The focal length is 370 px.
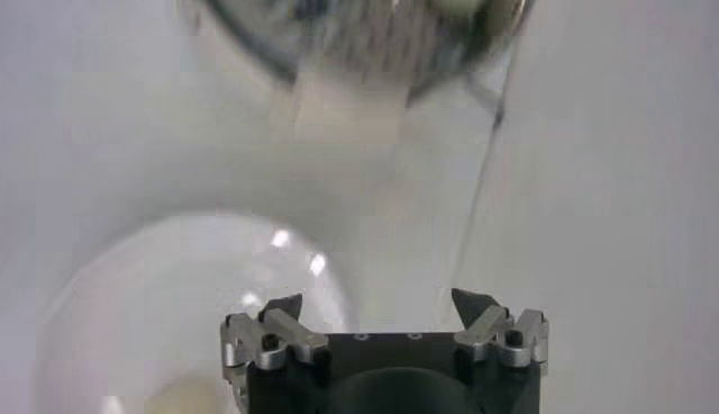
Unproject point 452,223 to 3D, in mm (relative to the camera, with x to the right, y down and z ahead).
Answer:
(133, 14, 551)

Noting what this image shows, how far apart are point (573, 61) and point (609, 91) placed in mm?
77

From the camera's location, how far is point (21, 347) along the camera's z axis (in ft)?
1.14

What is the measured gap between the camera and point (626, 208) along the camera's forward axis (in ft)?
1.94

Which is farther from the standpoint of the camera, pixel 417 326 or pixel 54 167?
pixel 417 326

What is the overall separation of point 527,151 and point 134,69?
0.52 metres

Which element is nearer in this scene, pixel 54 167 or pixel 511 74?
pixel 54 167

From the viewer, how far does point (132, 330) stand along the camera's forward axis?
0.38 metres

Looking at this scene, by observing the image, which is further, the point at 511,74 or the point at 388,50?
the point at 511,74

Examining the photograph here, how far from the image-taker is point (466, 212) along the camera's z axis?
1.841ft

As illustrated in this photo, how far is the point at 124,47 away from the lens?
36.9cm

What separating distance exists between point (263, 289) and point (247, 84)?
0.775 feet

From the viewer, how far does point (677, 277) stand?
618 millimetres

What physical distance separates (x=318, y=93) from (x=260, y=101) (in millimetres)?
200

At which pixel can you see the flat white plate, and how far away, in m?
[170, 304], 0.393 m

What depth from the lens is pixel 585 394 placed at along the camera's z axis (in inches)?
21.88

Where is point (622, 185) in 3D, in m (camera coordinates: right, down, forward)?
(0.424, -0.047, 0.597)

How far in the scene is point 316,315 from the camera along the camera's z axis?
45.9 cm
